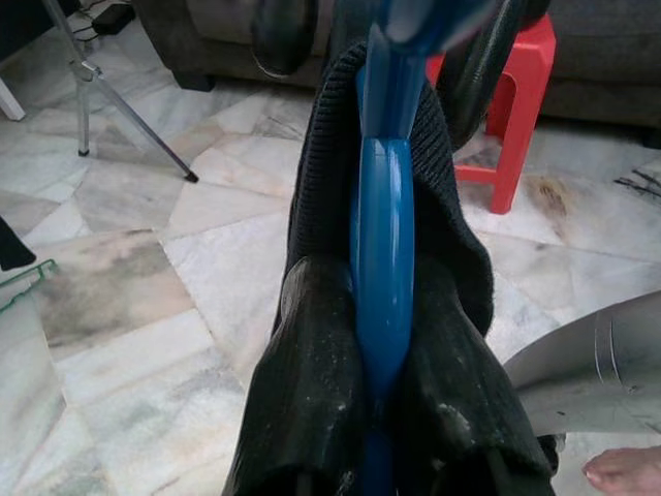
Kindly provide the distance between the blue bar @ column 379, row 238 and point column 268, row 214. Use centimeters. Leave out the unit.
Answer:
107.5
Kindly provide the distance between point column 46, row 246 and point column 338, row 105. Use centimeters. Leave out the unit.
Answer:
123.1
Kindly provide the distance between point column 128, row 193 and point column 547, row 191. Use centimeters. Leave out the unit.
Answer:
118.6
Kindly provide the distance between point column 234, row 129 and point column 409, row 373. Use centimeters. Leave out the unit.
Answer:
139.0
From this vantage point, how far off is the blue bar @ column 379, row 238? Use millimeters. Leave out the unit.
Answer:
64
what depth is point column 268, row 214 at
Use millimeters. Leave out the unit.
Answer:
1119
